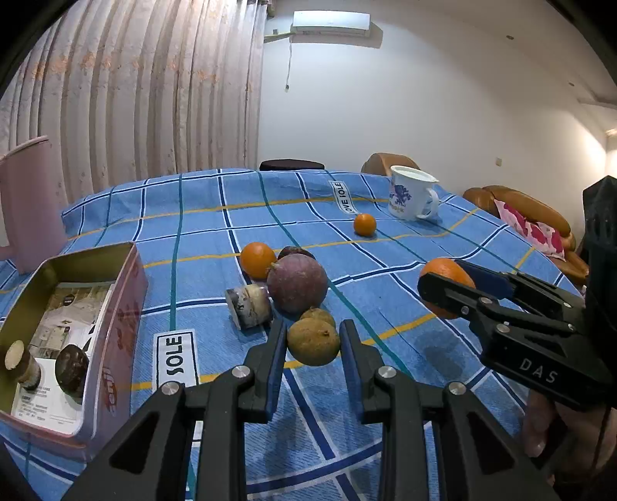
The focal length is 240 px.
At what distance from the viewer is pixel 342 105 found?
82.87 inches

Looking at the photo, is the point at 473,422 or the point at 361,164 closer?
the point at 473,422

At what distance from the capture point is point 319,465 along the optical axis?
0.093m

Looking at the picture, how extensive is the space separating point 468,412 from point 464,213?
478mm

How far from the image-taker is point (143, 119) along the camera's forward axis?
861 mm

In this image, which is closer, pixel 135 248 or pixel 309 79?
pixel 135 248

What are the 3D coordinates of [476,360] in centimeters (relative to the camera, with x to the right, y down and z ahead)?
(14.3, 8.2, 15.6)

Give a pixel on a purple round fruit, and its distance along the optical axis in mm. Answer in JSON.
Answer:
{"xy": [297, 283], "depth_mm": 175}

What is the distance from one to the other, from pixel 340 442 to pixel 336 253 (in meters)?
0.221

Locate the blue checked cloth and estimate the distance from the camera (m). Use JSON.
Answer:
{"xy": [216, 215], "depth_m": 0.367}

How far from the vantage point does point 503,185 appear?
213.7cm

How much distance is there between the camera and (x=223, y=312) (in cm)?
19.0

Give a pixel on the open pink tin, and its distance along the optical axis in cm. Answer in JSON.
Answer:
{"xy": [115, 323], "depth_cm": 11.8}

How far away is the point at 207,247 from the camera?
0.913 ft

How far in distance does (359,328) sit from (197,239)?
238mm

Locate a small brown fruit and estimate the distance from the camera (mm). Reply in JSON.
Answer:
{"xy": [313, 341], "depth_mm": 110}

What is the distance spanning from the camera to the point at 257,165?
8.142 ft

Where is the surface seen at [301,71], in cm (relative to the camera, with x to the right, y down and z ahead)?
(-9.6, -209.6, 192.9)

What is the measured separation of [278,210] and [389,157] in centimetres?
135.2

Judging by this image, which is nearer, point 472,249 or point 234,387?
point 234,387

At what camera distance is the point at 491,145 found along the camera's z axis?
76.24 inches
